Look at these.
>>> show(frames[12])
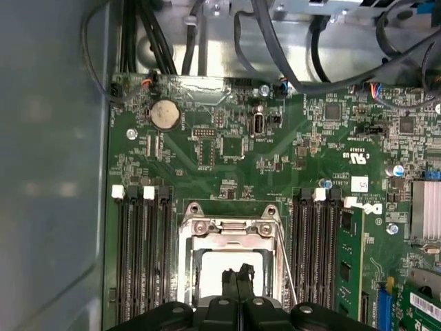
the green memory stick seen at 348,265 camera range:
0.18 meters
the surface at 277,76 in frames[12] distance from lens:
0.21 meters
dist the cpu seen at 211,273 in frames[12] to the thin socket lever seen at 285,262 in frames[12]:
0.05 meters
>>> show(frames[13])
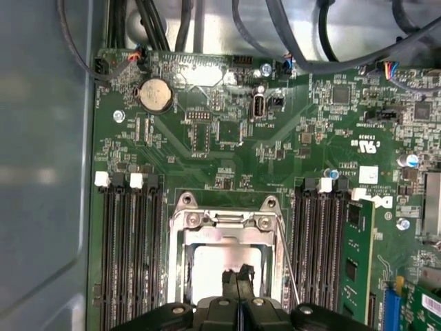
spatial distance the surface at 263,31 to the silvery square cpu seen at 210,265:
0.17 meters
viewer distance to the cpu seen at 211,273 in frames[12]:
0.19 meters
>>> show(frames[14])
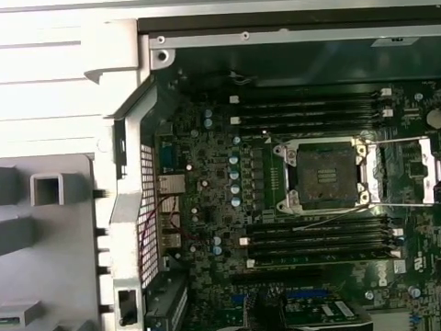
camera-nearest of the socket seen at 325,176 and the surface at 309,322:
the surface at 309,322
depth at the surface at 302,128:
0.36 meters
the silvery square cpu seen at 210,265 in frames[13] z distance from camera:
0.17 meters
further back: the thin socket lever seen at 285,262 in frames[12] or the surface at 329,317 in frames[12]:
the thin socket lever seen at 285,262 in frames[12]
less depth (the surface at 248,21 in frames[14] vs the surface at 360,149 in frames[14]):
the surface at 248,21 in frames[14]
